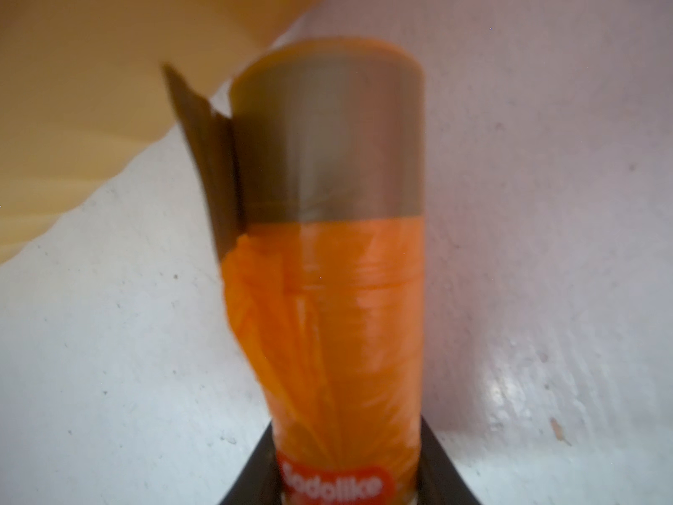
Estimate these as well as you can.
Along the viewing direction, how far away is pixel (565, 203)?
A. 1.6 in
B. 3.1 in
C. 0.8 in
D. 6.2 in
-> B
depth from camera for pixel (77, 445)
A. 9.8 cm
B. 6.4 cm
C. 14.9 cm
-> C
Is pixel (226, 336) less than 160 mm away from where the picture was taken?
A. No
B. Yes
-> B
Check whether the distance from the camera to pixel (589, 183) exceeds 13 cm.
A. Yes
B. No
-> B
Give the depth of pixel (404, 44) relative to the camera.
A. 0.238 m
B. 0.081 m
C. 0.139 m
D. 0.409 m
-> B
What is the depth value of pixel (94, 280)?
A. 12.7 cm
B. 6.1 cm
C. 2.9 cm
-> A
